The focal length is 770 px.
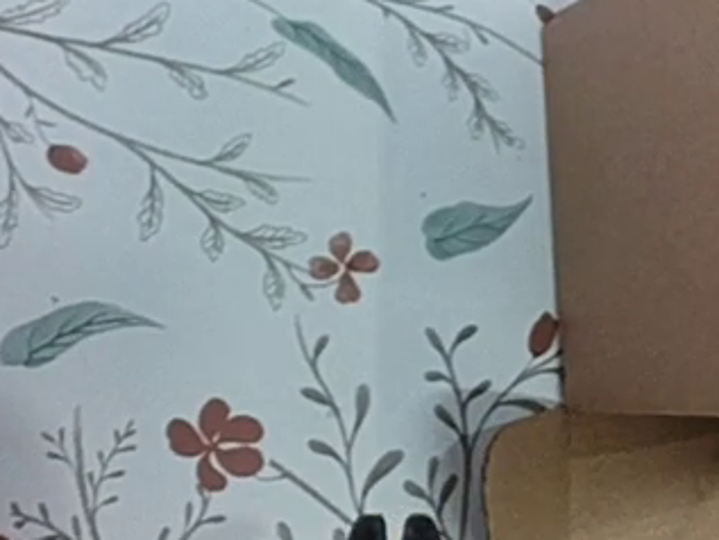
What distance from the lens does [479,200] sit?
0.598 ft

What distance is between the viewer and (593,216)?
0.579ft

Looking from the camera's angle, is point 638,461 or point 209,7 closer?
point 209,7

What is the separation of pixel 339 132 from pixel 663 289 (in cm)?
7.9

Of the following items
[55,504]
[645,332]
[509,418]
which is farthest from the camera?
[509,418]

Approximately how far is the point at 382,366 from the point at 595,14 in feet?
0.32

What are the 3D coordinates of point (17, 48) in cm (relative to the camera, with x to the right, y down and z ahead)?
(-7.0, -4.3, 14.2)

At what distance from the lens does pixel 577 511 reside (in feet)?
0.60

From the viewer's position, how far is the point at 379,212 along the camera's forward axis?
17.2 centimetres

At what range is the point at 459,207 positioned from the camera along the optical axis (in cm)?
18.0

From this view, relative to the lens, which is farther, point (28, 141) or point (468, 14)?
point (468, 14)

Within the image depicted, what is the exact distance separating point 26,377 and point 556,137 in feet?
0.45

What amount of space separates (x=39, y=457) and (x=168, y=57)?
8.5cm

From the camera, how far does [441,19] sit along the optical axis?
0.18 m

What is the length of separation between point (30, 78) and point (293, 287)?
6.9cm

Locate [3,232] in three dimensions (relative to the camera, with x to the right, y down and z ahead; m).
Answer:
(-0.069, -0.006, 0.139)

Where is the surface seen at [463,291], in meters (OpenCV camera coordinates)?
(0.024, 0.005, 0.179)

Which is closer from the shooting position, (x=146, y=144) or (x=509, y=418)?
(x=146, y=144)

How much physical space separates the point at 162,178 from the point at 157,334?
0.03m

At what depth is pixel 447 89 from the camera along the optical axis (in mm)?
181

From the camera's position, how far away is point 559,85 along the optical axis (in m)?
0.19

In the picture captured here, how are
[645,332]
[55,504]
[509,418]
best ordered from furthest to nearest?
[509,418] > [645,332] > [55,504]

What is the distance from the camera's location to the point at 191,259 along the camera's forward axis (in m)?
0.15
